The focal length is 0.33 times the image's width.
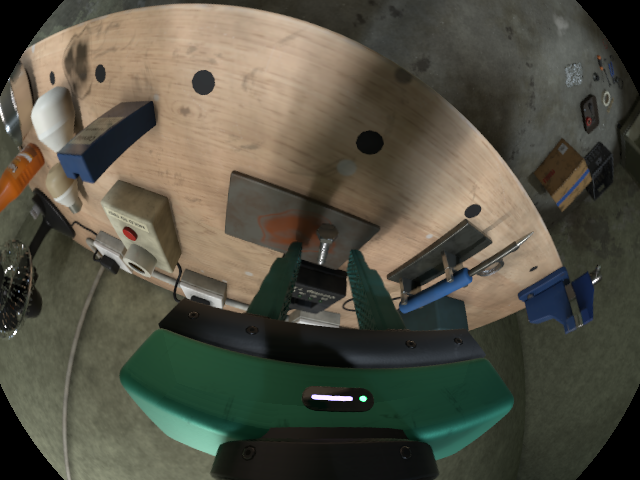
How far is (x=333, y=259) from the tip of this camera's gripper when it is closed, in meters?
0.031

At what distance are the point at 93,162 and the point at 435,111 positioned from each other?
21.2cm

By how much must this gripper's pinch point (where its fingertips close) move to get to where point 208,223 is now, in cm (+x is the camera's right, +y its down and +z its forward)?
(-13.1, -3.5, 0.9)

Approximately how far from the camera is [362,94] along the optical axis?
10.2cm

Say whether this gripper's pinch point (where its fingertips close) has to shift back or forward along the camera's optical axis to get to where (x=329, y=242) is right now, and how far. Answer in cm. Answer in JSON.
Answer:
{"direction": "back", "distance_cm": 2.5}

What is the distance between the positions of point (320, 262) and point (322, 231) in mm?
53

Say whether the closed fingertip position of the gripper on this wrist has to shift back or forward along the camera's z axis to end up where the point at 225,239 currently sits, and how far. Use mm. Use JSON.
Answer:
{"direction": "forward", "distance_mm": 31}

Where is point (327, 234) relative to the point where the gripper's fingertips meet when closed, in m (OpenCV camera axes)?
(0.001, -0.021, -0.026)

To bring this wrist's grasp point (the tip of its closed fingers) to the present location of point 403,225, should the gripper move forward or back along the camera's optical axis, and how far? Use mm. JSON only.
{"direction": "back", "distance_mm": 19}

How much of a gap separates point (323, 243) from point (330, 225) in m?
0.018

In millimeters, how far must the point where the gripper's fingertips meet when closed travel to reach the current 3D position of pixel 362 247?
44

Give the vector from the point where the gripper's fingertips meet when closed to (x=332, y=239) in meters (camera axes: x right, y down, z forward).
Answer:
(0.006, -0.017, -0.027)

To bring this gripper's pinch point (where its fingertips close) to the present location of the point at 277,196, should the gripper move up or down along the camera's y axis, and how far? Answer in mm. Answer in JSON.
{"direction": "up", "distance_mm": 52}

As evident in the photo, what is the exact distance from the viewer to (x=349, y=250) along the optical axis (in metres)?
0.219

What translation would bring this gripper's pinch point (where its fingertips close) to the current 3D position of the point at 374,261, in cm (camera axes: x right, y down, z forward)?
(5.9, 0.9, 3.5)

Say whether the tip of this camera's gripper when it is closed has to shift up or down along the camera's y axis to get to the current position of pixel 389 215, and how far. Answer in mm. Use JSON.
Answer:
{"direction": "up", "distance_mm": 39}

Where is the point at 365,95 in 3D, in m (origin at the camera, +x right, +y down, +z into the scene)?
(0.027, -0.085, 0.102)

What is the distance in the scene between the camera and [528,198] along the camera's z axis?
132 mm

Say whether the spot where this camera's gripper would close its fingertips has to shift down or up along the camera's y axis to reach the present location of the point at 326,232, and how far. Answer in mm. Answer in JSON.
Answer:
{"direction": "up", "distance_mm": 23}

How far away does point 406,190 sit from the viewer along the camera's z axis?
15.6 centimetres
